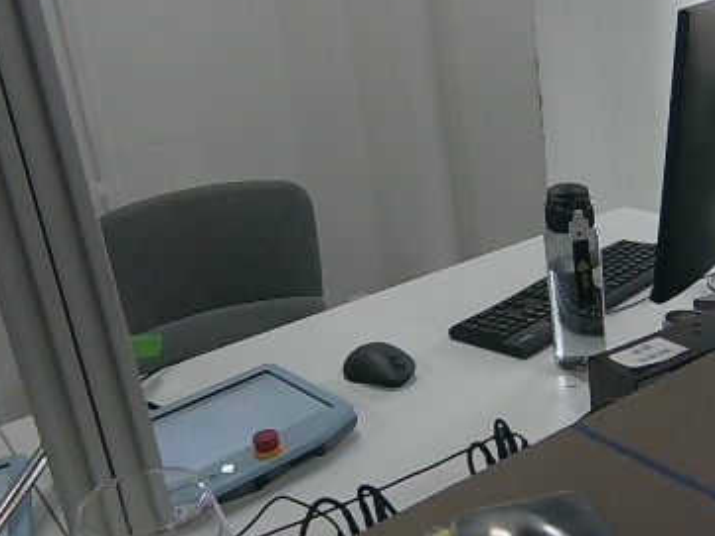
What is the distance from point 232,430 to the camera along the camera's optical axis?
1.093m

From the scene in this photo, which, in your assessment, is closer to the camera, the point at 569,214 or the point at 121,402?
the point at 121,402

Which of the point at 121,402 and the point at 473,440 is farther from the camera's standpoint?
the point at 473,440

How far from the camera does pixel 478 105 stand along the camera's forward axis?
2519mm

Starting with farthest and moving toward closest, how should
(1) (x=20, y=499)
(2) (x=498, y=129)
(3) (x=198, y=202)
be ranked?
1. (2) (x=498, y=129)
2. (3) (x=198, y=202)
3. (1) (x=20, y=499)

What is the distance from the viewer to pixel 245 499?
0.979m

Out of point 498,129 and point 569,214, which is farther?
point 498,129

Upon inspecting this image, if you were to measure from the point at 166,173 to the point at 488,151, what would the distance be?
2.963ft

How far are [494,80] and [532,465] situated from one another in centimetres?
181.6

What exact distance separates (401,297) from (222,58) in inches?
55.13

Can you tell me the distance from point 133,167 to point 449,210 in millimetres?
903

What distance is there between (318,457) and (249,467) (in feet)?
0.278

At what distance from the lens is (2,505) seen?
95.3cm

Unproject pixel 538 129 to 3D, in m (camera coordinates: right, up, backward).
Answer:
(0.474, 0.364, -2.381)

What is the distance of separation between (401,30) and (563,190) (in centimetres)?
167.2

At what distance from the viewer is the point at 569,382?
1.125m

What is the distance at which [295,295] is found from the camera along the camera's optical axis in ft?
6.341

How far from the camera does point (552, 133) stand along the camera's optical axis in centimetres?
241.3

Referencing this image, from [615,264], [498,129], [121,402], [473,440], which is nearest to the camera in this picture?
[121,402]

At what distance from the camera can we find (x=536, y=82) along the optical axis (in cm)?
234.1

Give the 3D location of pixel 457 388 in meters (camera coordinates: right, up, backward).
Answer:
(0.126, -0.153, -1.155)

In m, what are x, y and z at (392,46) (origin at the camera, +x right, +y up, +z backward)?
(0.103, 0.653, -2.718)

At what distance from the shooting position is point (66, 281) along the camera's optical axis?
54.2 centimetres
